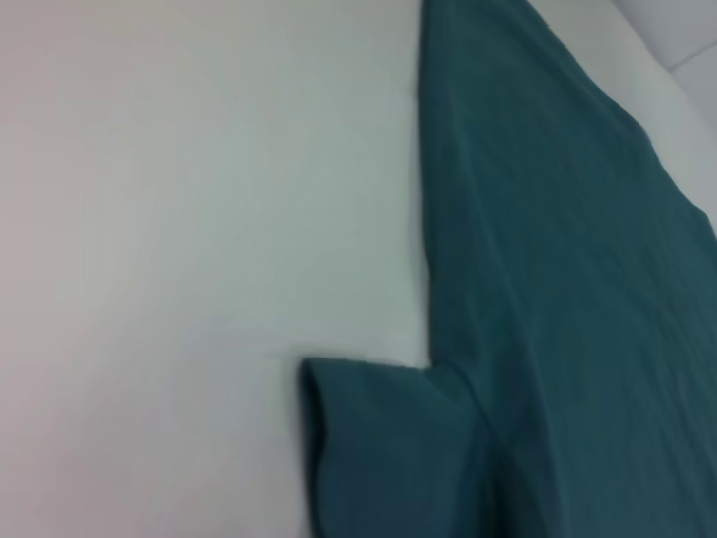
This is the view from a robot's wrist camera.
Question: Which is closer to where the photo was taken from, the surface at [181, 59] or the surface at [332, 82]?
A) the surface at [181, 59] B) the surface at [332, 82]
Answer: A)

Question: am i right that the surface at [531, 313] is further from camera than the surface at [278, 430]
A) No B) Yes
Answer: B)

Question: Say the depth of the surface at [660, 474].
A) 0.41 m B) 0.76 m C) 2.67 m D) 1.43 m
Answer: A)

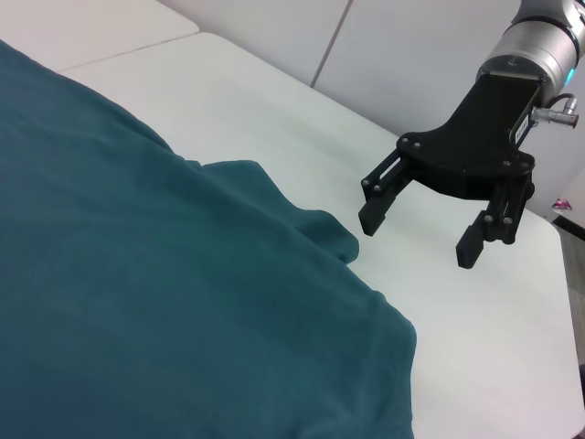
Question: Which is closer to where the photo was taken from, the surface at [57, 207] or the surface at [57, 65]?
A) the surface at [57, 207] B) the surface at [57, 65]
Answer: A)

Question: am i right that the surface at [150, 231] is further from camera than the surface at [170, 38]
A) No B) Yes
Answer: A)

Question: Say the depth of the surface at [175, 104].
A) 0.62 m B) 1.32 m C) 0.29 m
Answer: A)

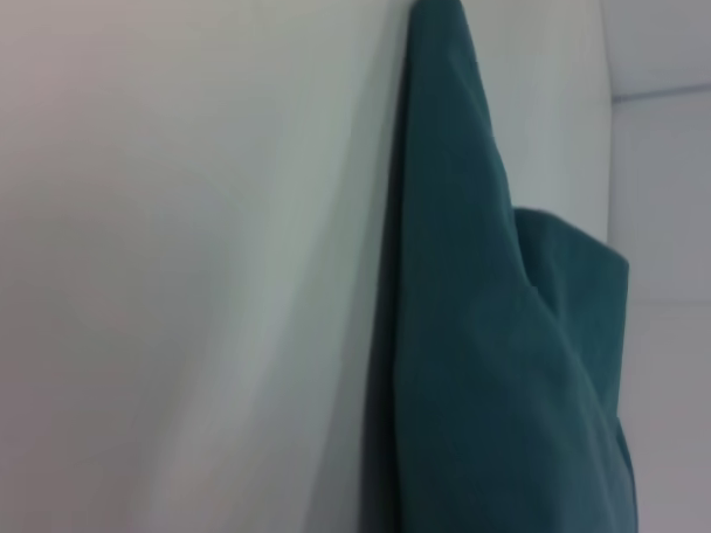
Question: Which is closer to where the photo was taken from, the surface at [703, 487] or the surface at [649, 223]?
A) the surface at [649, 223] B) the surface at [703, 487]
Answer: B)

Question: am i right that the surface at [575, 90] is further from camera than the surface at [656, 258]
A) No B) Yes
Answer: A)

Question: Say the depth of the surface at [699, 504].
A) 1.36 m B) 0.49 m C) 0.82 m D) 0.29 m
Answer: C)

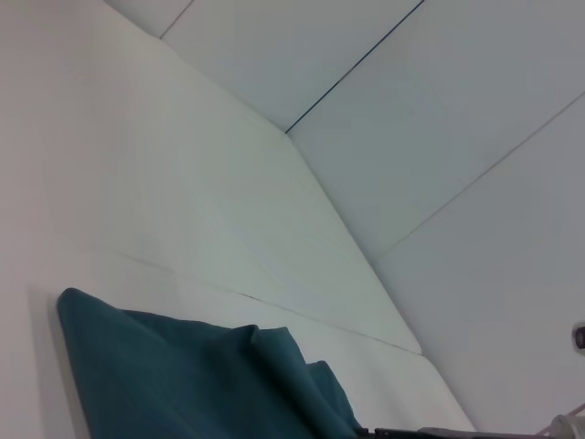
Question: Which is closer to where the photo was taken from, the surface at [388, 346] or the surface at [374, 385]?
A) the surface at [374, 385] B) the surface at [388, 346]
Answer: A)

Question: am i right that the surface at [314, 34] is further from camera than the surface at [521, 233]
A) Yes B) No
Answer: A)

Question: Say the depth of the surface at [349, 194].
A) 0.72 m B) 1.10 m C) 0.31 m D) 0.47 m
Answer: B)

